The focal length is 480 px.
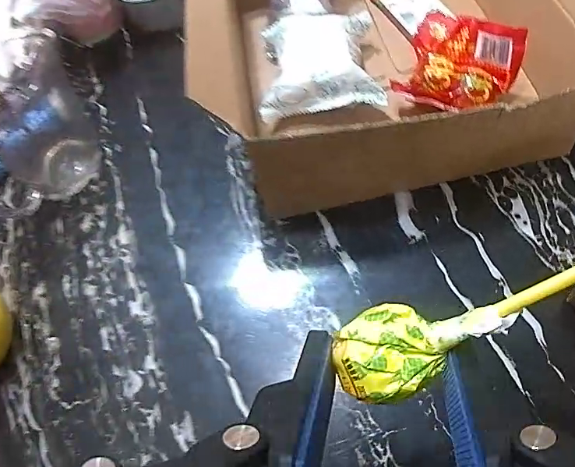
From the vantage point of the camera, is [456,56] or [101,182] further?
[101,182]

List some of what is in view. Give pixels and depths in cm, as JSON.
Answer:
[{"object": "cardboard box", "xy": [425, 161], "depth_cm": 28.3}, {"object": "lollipop", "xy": [390, 364], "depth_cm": 10.3}, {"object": "counter", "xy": [199, 288], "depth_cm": 30.4}]

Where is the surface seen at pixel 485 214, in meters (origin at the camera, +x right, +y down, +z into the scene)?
(0.131, -0.012, 0.300)

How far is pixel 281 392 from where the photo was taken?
0.10 meters

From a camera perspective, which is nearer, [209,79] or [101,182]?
[209,79]

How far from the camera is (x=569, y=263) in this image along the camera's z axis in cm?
27.6

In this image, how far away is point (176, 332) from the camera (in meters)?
0.29

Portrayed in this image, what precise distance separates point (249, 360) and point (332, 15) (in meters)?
0.25

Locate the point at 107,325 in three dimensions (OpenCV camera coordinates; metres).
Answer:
(-0.122, 0.060, 0.301)

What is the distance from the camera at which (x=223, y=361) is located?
0.28 meters

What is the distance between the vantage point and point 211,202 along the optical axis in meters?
0.33

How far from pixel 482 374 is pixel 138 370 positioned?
9.54 inches

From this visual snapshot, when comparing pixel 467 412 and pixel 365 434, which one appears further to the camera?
pixel 365 434

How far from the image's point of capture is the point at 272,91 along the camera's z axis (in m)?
0.33

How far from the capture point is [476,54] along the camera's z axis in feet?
1.05

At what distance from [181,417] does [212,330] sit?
2.25 inches

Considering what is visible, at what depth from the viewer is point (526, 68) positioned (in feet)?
1.13

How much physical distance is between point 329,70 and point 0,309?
28.1cm
